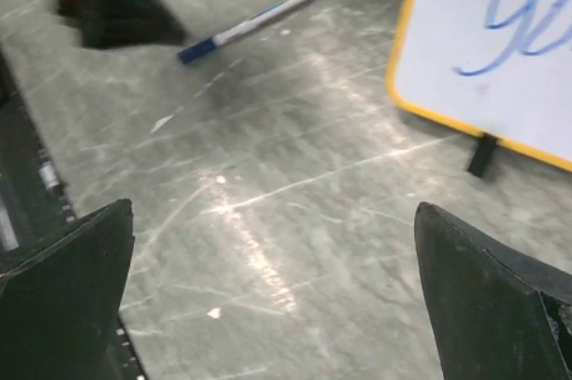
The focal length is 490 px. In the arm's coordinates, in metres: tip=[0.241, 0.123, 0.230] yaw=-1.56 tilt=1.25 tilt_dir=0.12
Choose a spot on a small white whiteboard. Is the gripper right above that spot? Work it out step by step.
Small white whiteboard: pixel (537, 40)
Going straight down, the gripper lands at: (383, 283)
Gap right in the image ≈ 0.111 m
Gap up in the image ≈ 0.133 m
Image right, in the arm's axes = (cos(yaw), sin(yaw)) = (cos(-1.56), sin(-1.56)) = (0.011, -1.000)
Image up, in the arm's axes = (-sin(yaw), cos(yaw)) = (1.000, 0.011)
Move = gap right * image right + gap up * image up = 0.111 * (0.011, -1.000) + 0.133 * (1.000, 0.011) = (0.134, -0.110) m
Target = tip + move = (0.241, 0.123) + (0.134, -0.110) = (0.375, 0.013) m
Length of the move = sqrt(0.134^2 + (-0.110)^2) = 0.173 m
Lined up (within 0.02 m)? 0.173 >= 0.02, so no
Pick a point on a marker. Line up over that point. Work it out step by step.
Marker: pixel (193, 53)
Going straight down, the gripper lands at: (383, 283)
Gap right in the image ≈ -0.164 m
Gap up in the image ≈ 0.215 m
Image right, in the arm's axes = (cos(yaw), sin(yaw)) = (cos(-1.56), sin(-1.56)) = (0.011, -1.000)
Image up, in the arm's axes = (-sin(yaw), cos(yaw)) = (1.000, 0.011)
Move = gap right * image right + gap up * image up = -0.164 * (0.011, -1.000) + 0.215 * (1.000, 0.011) = (0.213, 0.166) m
Target = tip + move = (0.241, 0.123) + (0.213, 0.166) = (0.454, 0.289) m
Length of the move = sqrt(0.213^2 + 0.166^2) = 0.270 m
Lined up before the move (within 0.02 m)? 0.270 >= 0.02, so no
